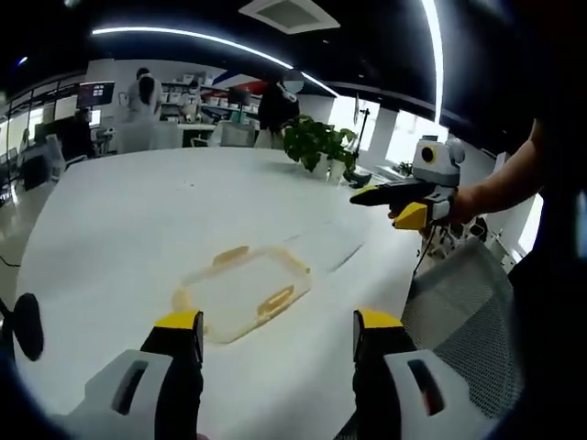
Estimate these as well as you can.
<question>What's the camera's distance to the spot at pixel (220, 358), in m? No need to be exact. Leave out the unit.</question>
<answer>0.16</answer>
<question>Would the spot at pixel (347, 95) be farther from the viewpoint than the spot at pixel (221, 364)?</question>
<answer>yes</answer>
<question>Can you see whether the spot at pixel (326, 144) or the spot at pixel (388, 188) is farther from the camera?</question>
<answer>spot at pixel (326, 144)</answer>
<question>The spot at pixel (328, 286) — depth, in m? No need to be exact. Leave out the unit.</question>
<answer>0.29</answer>
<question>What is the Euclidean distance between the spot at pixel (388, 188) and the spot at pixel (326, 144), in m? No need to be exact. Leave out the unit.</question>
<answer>0.62</answer>
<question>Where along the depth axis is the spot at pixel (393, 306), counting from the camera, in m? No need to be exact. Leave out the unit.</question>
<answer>0.27</answer>
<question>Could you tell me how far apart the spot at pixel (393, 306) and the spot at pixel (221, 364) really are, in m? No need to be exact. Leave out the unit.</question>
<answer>0.28</answer>
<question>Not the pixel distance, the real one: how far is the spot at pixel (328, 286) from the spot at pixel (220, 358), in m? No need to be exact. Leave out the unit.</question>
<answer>0.20</answer>
